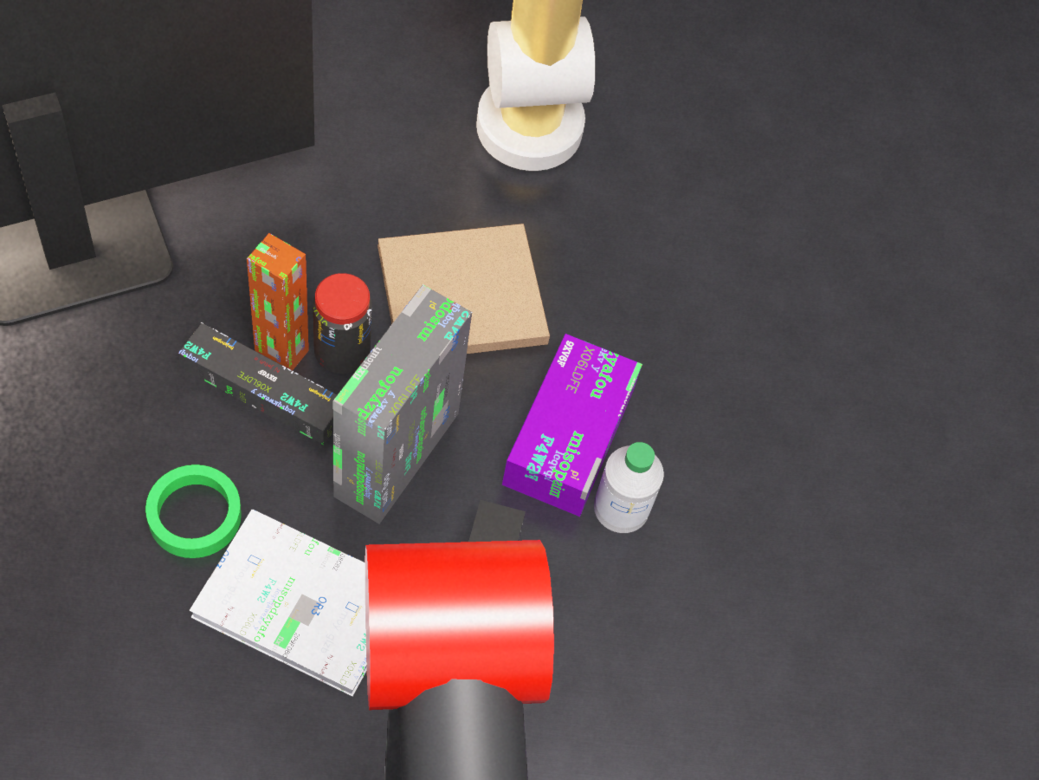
- What's the length of the vector from the box at (260, 382) to the point at (29, 187)?
- 0.32 m
- In this picture, how far from the camera is the point at (371, 362)?
- 1.60 m
- Camera distance of the bottle at (629, 488)?
- 1.70 m
- Depth estimate for the jar at (342, 322), please.
- 1.75 m
- Find the depth of the box at (260, 382).
- 1.79 m
- What's the distance from my viewpoint to the point at (532, 85)?
- 1.89 m
- Please tell me the depth of the point at (312, 406) as seen from the camera.
- 1.78 m
